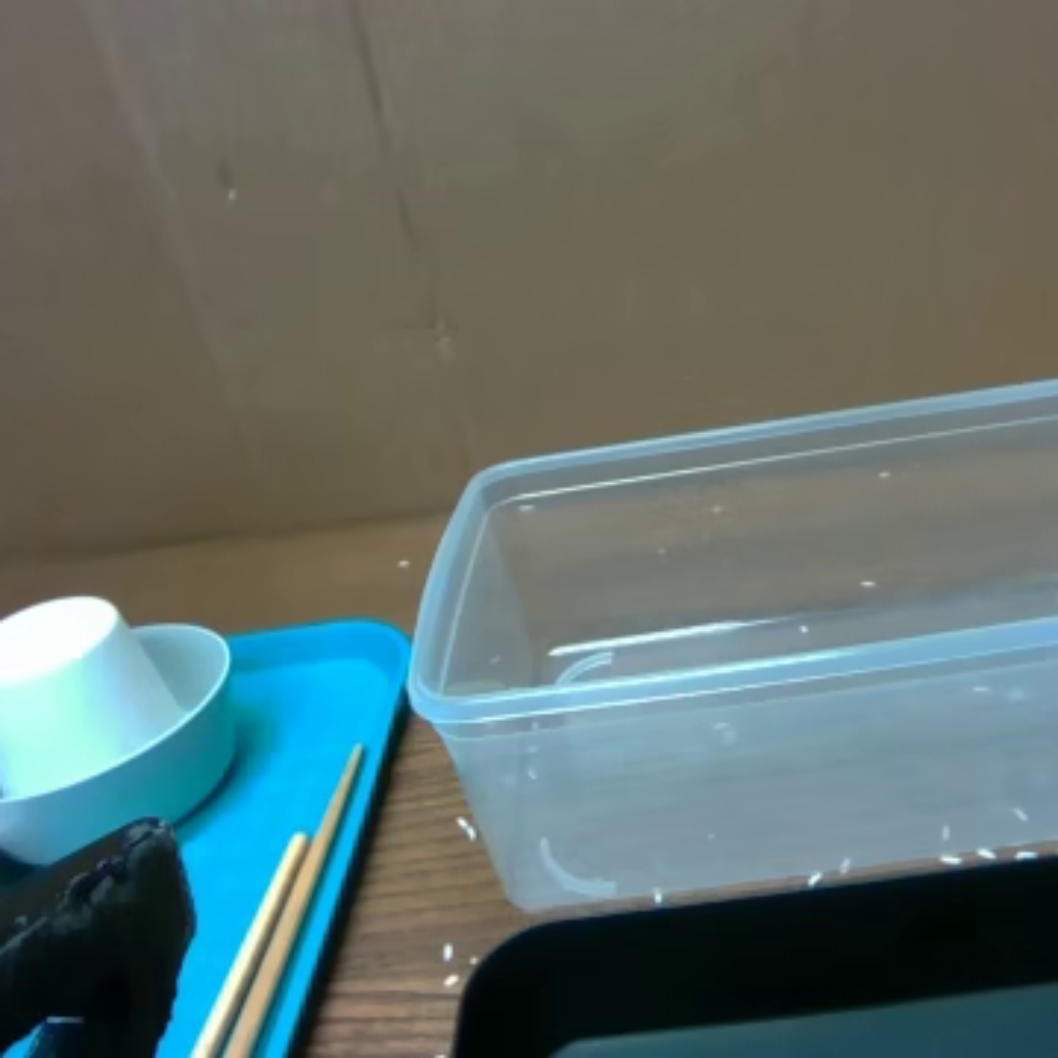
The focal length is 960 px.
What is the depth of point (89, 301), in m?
0.597
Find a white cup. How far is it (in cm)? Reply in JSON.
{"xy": [69, 695], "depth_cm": 36.0}
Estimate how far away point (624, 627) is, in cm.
46.4
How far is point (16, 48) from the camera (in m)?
0.528
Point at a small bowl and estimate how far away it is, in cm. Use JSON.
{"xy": [42, 824], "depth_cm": 35.1}
